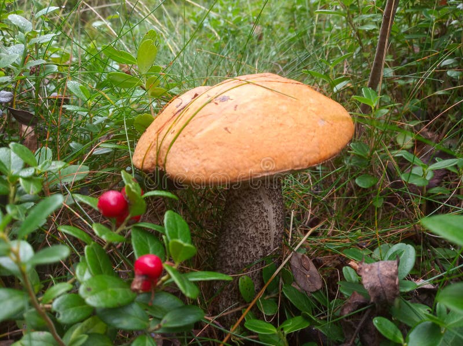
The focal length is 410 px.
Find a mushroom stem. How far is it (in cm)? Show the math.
Pixel: (249, 234)
Edges: (228, 321), (265, 181)
Span in pixels = √((265 − 228)² + (321 − 181)²) = 145 px
Real span ≈ 6.5 cm
Depth = focal length × real span / span in pixels = 410 × 6.5 / 145 = 18.4 cm
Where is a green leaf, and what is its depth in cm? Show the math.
Pixel: (106, 291)
Edges: (78, 289), (136, 294)
Span in pixels = √((136 − 78)² + (294 − 289)²) = 58 px
Real span ≈ 1.6 cm
Depth = focal length × real span / span in pixels = 410 × 1.6 / 58 = 11.3 cm
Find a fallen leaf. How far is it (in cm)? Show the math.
Pixel: (380, 281)
Edges: (373, 263), (390, 303)
Span in pixels = √((390 − 373)² + (303 − 263)²) = 43 px
Real span ≈ 1.5 cm
Depth = focal length × real span / span in pixels = 410 × 1.5 / 43 = 14.3 cm
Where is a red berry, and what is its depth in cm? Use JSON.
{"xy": [112, 204], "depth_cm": 12.8}
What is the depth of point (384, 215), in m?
0.224
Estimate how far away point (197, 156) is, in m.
0.141
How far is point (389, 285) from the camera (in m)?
0.141
